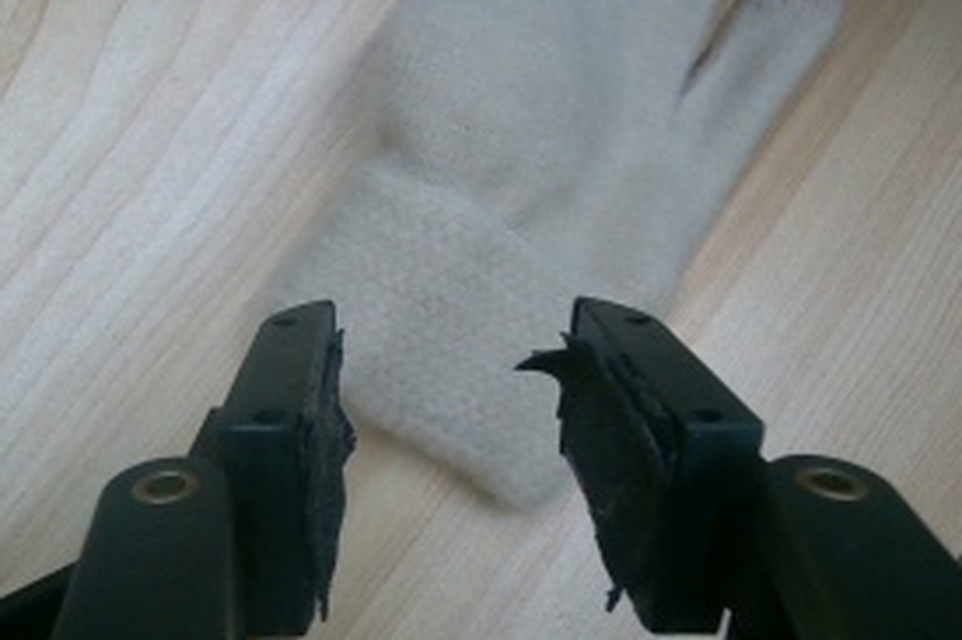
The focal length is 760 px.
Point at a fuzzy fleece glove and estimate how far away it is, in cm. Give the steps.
Location: (568, 124)
Endpoints: (370, 62), (691, 254)
Size in pixels = √((691 − 370)² + (254 − 62)²) = 374 px
Physical size ≈ 8.7 cm
Distance = focal length × physical size ÷ size in pixels = 760 × 8.7 ÷ 374 = 17.7 cm
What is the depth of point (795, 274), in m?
0.193
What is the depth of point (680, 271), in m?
0.179
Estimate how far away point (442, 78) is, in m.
0.157
